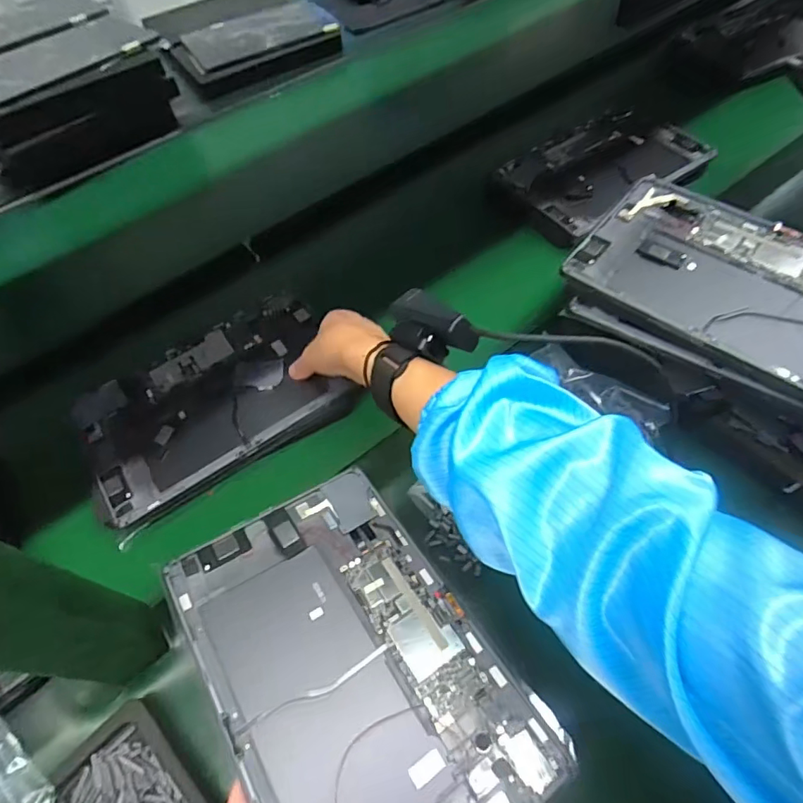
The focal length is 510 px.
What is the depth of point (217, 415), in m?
0.499
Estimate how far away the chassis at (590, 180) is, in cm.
66.4
